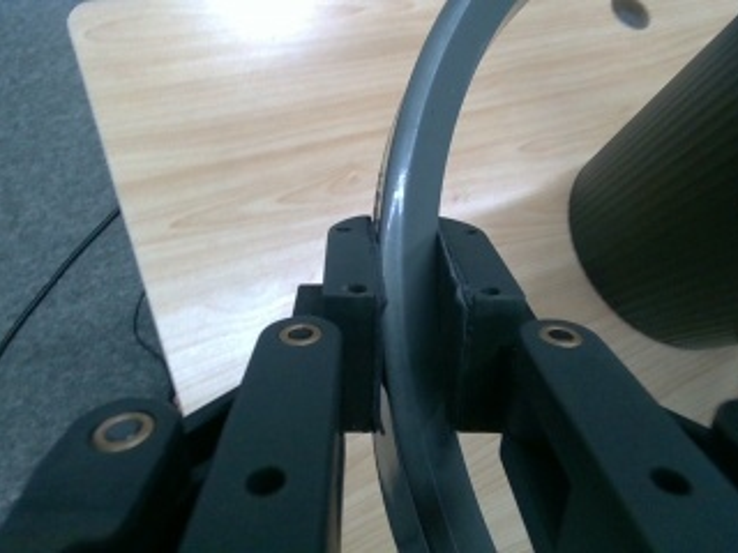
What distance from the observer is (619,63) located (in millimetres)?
510

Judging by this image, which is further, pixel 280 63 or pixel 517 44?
pixel 517 44

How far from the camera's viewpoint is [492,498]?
32.9cm

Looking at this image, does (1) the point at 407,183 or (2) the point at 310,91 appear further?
(2) the point at 310,91

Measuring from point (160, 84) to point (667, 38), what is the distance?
20.84 inches

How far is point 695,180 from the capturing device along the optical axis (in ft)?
0.99

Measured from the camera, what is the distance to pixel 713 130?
0.29 m

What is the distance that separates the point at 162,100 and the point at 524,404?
378 mm

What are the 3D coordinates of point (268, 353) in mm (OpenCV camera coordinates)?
(-14, 11, 72)

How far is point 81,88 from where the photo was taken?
1.04 m

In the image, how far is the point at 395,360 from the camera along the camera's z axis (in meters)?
0.09

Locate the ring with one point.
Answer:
(409, 231)

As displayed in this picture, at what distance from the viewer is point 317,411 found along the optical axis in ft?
0.20

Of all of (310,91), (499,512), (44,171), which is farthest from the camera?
(44,171)

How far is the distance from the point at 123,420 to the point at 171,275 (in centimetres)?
28.7

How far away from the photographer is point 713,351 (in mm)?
413

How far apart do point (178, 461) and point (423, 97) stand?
0.08 meters

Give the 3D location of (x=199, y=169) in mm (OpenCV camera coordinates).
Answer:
(-122, -77, 361)

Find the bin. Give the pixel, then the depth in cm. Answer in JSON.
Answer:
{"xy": [736, 183], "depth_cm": 27.9}
